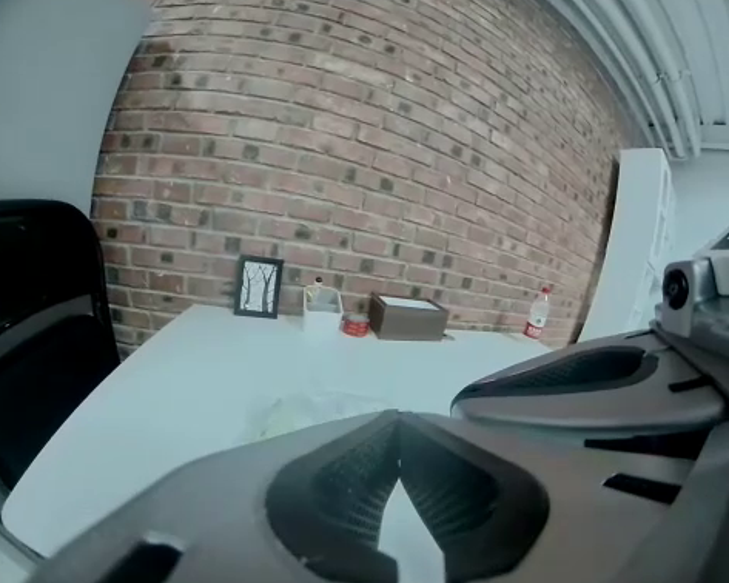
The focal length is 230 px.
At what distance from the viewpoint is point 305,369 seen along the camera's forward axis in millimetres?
411

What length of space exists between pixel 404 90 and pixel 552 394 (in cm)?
78.0

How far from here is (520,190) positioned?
71.6 centimetres

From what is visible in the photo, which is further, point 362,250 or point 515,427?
point 362,250

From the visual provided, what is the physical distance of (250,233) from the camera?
56.5 centimetres

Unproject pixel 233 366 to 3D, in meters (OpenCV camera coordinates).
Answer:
(-0.227, 0.126, 0.370)

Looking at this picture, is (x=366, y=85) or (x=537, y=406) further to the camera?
(x=366, y=85)

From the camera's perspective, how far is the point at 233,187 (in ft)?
1.72

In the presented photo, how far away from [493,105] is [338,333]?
904mm

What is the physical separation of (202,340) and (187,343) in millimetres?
31

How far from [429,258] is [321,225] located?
337 mm

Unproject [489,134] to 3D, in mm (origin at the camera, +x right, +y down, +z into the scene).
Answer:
(405, -537, 631)

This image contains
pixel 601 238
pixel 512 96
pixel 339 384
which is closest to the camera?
pixel 339 384

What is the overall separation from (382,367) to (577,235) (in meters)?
1.18

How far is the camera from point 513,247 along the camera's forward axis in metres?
0.78

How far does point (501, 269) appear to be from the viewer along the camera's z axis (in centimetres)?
78.7

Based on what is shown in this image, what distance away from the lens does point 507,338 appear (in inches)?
30.68

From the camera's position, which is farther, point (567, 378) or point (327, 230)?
point (327, 230)

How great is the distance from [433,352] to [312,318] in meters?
0.31

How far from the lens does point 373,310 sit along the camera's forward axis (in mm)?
649

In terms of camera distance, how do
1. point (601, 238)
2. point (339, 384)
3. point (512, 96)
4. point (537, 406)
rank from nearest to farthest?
point (537, 406) < point (339, 384) < point (512, 96) < point (601, 238)

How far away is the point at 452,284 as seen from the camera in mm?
749

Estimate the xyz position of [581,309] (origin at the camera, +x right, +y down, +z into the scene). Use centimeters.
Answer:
(127.5, 10.1, 102.7)
